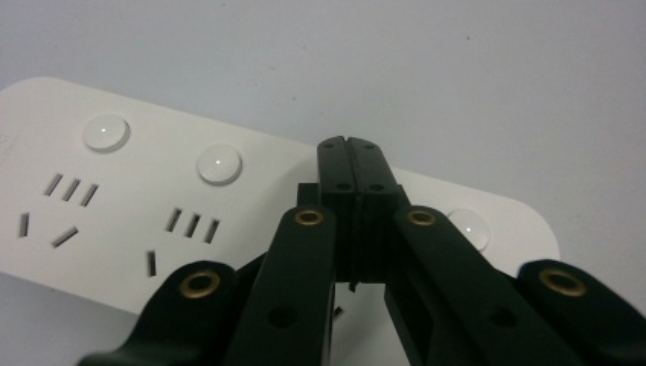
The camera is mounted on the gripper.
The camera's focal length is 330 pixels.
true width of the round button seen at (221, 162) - 1.5 centimetres.
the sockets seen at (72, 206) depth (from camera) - 10.4 centimetres.
